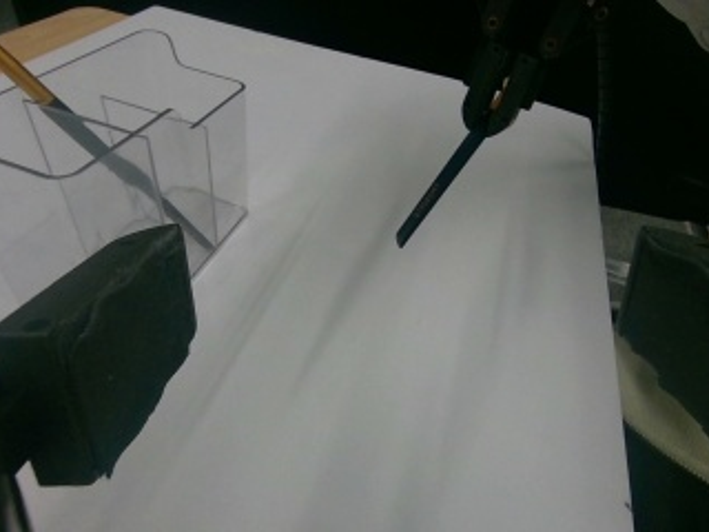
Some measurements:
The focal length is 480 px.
From the camera's point of view, is the holder at 182,134 or the point at 300,318 farther away? Answer: The point at 300,318.
Which is the more distant of the point at 634,295 and the point at 21,267? Answer: The point at 21,267.
Which is further into the scene, the point at 417,397 or the point at 581,185? Answer: The point at 581,185.
Say which is more distant from the camera: the point at 526,495 or the point at 645,318. Answer: The point at 526,495.
Please estimate how far the holder at 182,134 lies from the point at 21,267. (Unit: centimeters) Answer: Approx. 8.9 centimetres.
